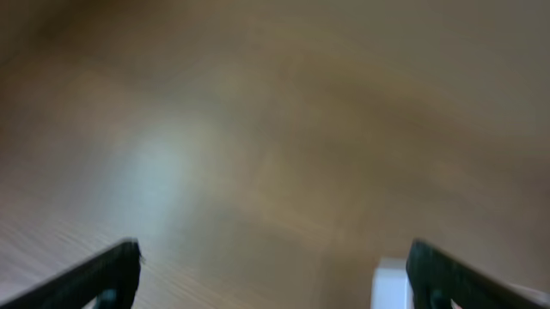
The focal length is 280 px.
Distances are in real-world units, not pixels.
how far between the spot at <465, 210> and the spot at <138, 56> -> Roughly 63.7 centimetres
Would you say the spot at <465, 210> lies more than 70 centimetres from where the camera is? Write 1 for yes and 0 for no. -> 0
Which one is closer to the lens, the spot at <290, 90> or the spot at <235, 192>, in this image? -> The spot at <235, 192>
